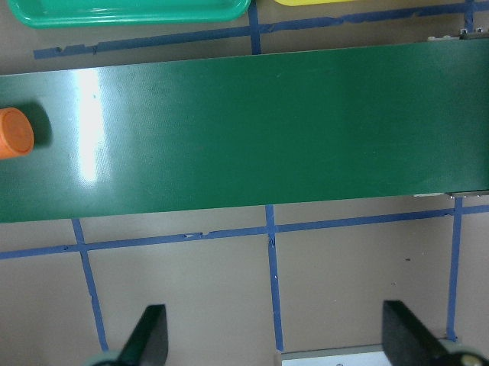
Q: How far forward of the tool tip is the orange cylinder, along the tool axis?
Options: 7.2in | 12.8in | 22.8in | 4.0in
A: 7.2in
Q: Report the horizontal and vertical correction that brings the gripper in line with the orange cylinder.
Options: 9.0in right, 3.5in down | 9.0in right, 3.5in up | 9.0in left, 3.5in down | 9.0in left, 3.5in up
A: 9.0in left, 3.5in up
